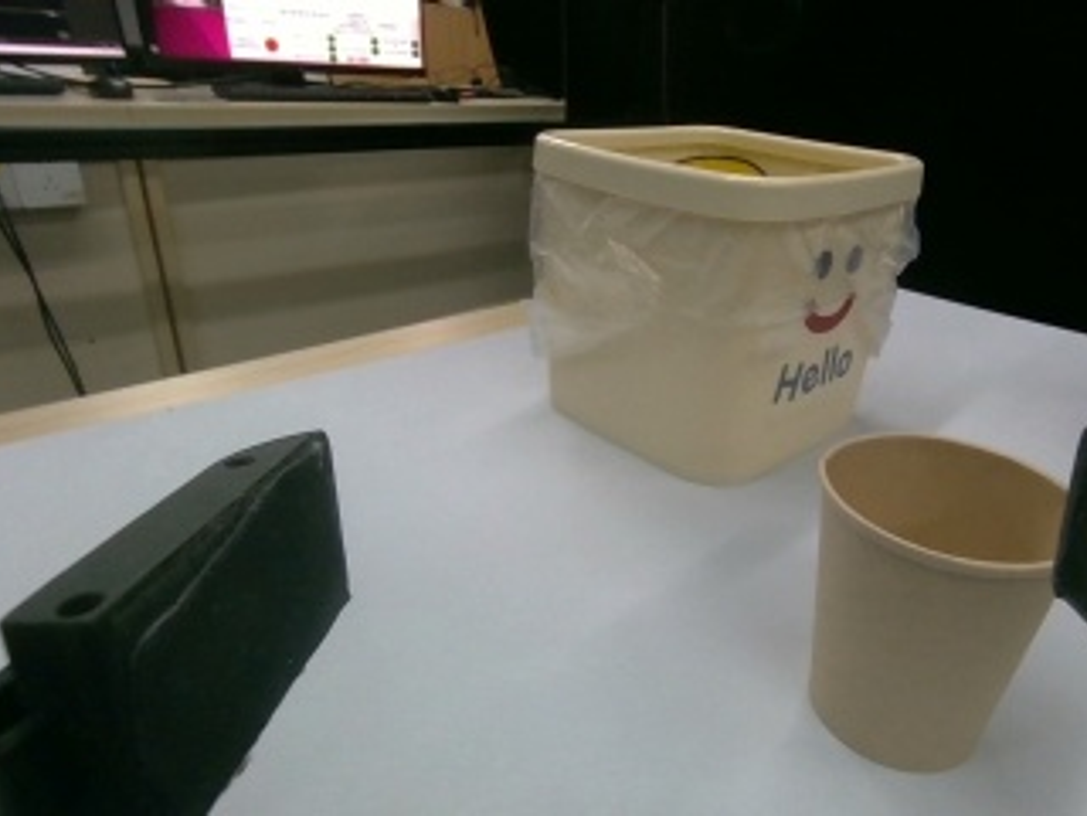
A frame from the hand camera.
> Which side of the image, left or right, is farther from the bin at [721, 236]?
Left.
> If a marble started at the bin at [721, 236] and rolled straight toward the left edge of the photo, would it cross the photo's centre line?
Yes.
